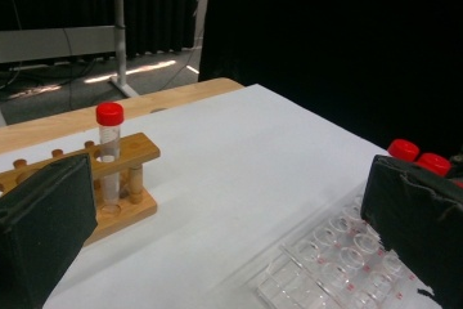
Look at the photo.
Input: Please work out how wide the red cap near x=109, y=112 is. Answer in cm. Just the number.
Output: 1.9
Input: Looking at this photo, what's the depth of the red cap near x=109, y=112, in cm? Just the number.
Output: 21.3
